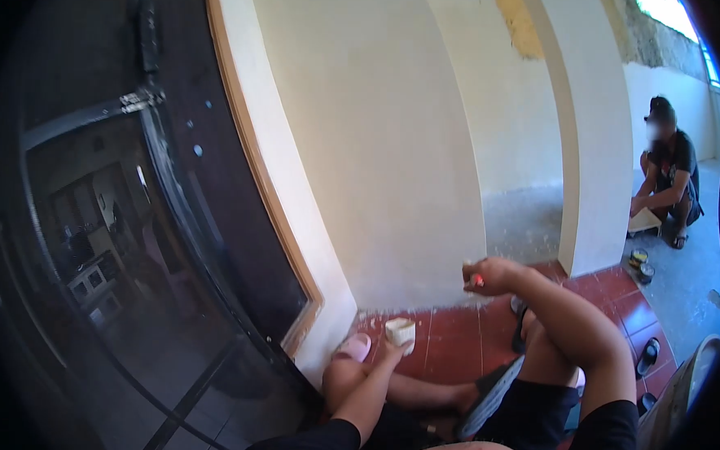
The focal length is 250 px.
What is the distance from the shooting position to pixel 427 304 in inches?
40.42

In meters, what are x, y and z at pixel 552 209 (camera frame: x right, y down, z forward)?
(1.338, -0.092, 1.359)

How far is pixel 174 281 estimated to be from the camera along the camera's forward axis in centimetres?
110.5

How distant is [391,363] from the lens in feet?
1.987

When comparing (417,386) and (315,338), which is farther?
(315,338)

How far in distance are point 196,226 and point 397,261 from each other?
72.2 centimetres

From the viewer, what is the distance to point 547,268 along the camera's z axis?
936mm

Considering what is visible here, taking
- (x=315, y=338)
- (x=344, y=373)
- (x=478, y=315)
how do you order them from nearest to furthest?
(x=344, y=373)
(x=315, y=338)
(x=478, y=315)

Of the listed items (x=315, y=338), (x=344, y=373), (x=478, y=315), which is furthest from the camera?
(x=478, y=315)

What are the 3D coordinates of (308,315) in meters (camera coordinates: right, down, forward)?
(-0.178, 0.316, 0.817)

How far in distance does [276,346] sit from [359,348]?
385 millimetres

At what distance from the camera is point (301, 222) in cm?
85.9

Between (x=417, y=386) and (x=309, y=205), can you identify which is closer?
(x=417, y=386)

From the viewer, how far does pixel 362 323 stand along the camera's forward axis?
105.5 cm

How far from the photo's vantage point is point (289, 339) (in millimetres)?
702

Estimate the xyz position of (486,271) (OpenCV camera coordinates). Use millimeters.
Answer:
(236, 89, 419)

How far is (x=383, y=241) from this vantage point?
92.3 cm

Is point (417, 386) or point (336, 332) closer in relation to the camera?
point (417, 386)

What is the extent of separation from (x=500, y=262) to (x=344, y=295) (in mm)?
758

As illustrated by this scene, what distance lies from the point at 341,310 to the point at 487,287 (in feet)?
2.332

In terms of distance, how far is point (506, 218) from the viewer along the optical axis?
153.1 cm

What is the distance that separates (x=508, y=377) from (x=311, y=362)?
0.618 m

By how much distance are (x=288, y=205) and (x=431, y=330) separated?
2.375ft
